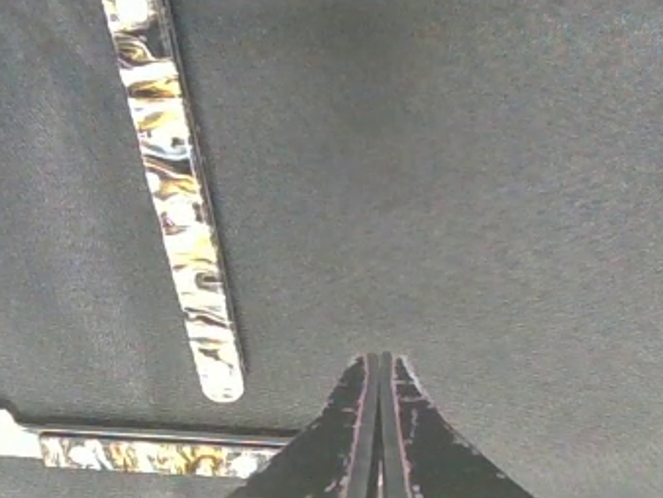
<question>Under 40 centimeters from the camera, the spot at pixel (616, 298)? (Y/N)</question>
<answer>Y</answer>
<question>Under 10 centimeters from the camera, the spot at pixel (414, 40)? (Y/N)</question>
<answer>N</answer>
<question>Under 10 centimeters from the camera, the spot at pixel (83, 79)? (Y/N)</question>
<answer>N</answer>
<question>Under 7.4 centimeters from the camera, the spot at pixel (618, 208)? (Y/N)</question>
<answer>N</answer>
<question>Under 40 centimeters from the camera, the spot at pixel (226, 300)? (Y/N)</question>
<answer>Y</answer>
